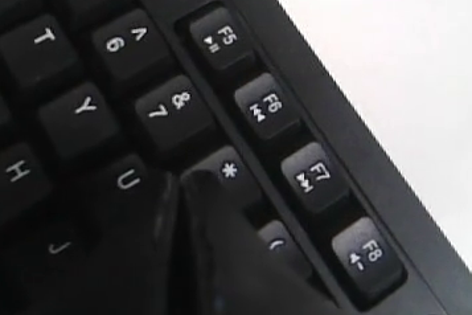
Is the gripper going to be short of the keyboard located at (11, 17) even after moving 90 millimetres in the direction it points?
No.
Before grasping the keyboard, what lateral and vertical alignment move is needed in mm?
38 millimetres left; 33 millimetres up.
